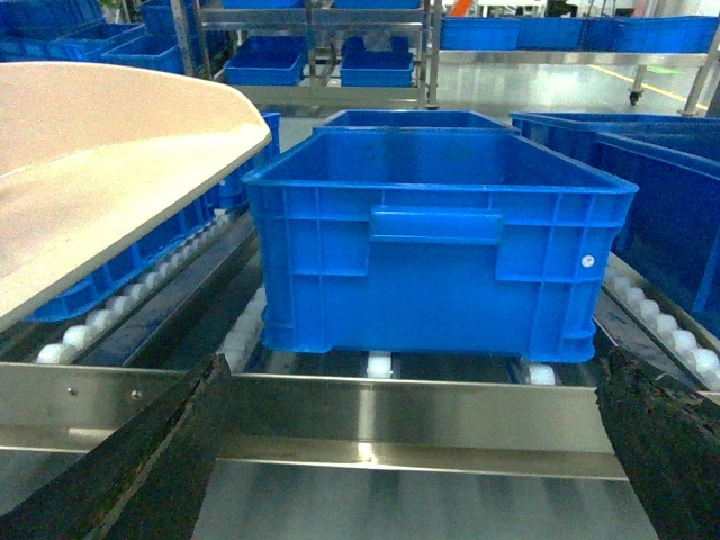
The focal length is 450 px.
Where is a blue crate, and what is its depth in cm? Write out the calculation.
Position in the image: (421, 241)
Opposite edges: (260, 235), (609, 248)
Size in pixels = √((609 - 260)² + (248 - 235)²) = 349 px
Actual size ≈ 28.8 cm
Distance = focal length × actual size / size in pixels = 450 × 28.8 / 349 = 37.1 cm
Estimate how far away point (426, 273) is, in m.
0.382
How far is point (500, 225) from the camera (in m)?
0.347
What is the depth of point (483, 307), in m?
0.394
